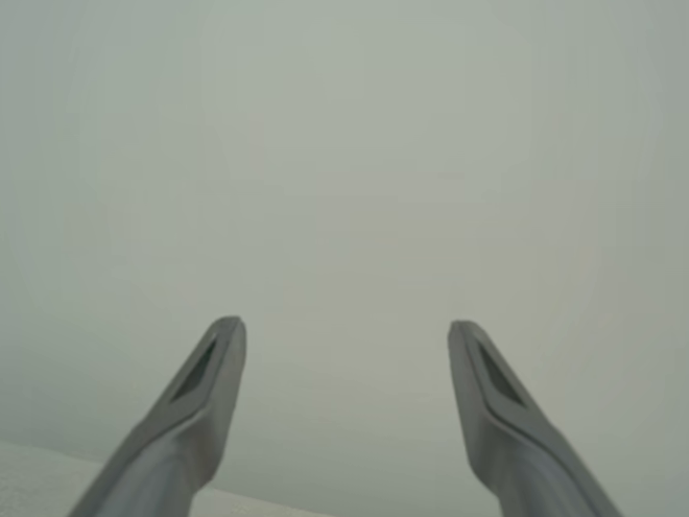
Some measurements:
Q1. checking depth order, pixel x=29, y=63 or pixel x=624, y=279 nearer the camera?
A1. pixel x=624, y=279

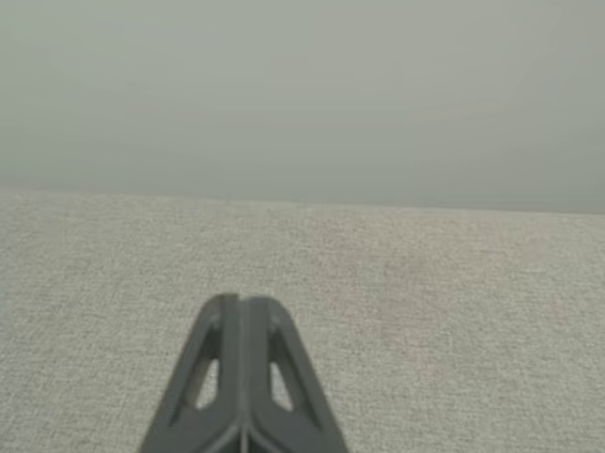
Q2. checking depth order, pixel x=422, y=308 or pixel x=182, y=217 nearer the camera?
A2. pixel x=422, y=308

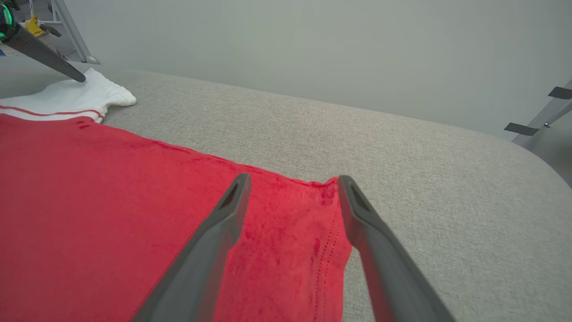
Q3. checking depth order, pixel x=67, y=311 or pixel x=288, y=40 nearer the camera?
A3. pixel x=67, y=311

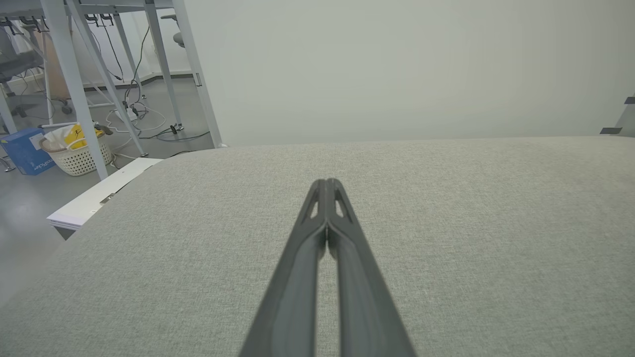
Q4. checking depth order, pixel x=259, y=100 or pixel x=295, y=171 nearer the camera?
A4. pixel x=295, y=171

